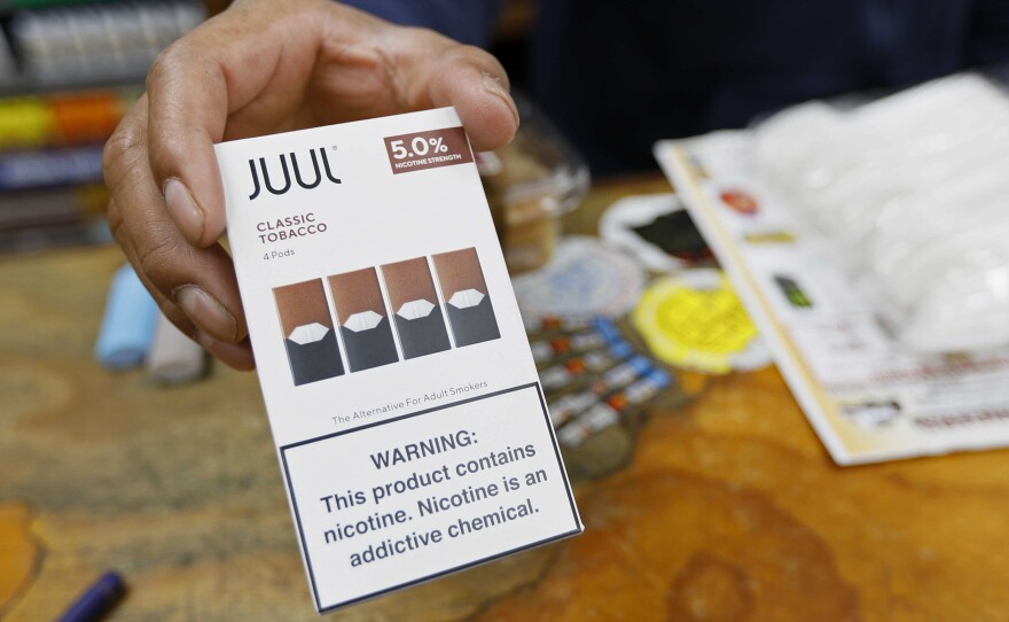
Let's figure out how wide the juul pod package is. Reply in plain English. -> roughly 7 centimetres
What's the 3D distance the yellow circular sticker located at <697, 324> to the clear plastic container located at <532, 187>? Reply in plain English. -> Estimated: 9 centimetres.
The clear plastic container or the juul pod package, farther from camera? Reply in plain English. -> The clear plastic container is further away.
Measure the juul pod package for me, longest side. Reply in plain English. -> 12 centimetres, roughly.
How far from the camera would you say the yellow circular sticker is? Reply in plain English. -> Roughly 39 centimetres.
